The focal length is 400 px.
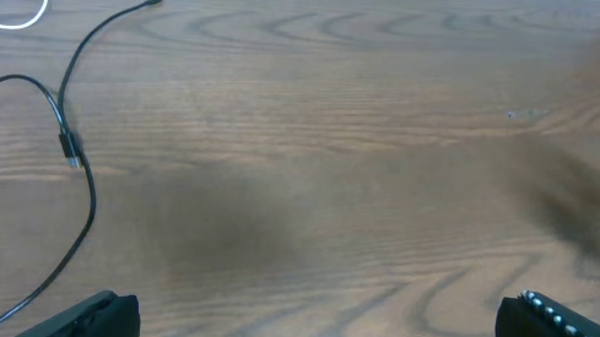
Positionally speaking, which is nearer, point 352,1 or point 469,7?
point 352,1

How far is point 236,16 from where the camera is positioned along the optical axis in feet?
2.07

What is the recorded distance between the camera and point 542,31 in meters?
0.75

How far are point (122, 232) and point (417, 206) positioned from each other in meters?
0.34

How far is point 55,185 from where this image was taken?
0.44 metres

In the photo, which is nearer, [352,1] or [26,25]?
[26,25]

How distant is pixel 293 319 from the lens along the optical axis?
0.40 m

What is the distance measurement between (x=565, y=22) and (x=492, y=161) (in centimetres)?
44.9

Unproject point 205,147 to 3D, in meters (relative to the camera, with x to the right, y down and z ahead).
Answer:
(-0.114, -0.025, 0.494)

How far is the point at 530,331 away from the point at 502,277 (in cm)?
43.6

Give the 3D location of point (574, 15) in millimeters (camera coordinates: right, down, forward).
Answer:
(575, -321, 801)

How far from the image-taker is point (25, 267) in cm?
39.1

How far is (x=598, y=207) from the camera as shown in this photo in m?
0.54

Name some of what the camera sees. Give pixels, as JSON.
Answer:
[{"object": "long black cable", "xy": [61, 125]}]

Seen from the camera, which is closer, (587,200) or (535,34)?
(587,200)

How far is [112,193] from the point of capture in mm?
445

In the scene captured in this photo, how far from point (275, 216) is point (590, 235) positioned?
421 mm

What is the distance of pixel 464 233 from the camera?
1.581 ft
